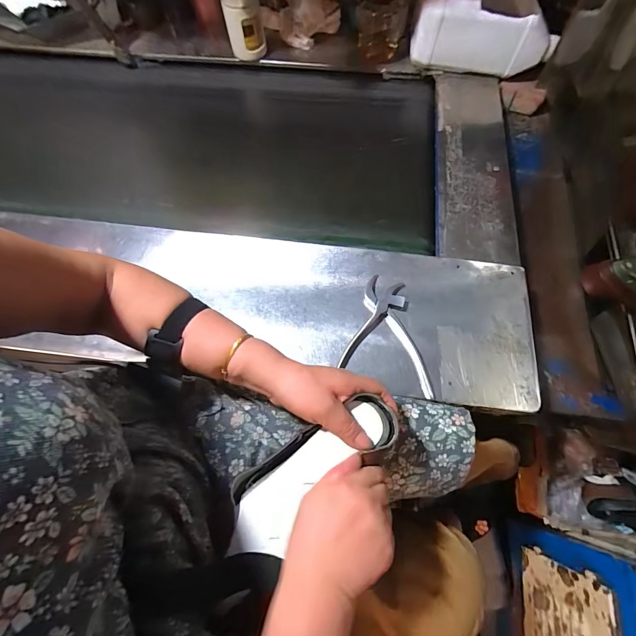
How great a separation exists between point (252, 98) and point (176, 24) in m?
0.311

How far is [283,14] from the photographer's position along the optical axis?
0.818 meters

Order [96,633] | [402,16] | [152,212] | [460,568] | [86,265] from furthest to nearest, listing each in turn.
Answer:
1. [402,16]
2. [152,212]
3. [460,568]
4. [86,265]
5. [96,633]

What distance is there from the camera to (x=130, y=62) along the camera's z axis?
0.803m

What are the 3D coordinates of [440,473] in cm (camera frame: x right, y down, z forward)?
(14.7, 18.4, 42.7)

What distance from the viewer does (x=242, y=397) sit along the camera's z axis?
0.455 m

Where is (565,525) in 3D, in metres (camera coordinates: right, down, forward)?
(0.542, 0.448, 0.772)

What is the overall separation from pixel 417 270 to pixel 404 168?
335 millimetres

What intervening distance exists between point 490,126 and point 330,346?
0.672 meters

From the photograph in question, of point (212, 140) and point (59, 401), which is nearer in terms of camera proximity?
point (59, 401)

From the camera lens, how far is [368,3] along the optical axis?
0.693 meters

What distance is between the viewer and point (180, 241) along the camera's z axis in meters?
0.586

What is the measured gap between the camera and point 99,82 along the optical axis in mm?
853

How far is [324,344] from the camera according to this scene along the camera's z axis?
20.36 inches

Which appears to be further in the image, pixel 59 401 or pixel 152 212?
pixel 152 212

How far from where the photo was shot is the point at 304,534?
12.09 inches

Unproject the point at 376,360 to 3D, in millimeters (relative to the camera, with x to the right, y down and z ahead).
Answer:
(84, 59, 503)

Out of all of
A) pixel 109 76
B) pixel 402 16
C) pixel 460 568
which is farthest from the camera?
pixel 109 76

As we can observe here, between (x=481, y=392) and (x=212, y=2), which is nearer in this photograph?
(x=481, y=392)

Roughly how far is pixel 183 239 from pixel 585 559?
0.887 meters

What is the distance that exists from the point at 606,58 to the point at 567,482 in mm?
875

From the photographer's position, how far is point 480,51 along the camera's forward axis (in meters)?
0.697

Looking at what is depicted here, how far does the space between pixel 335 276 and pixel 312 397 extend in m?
0.245
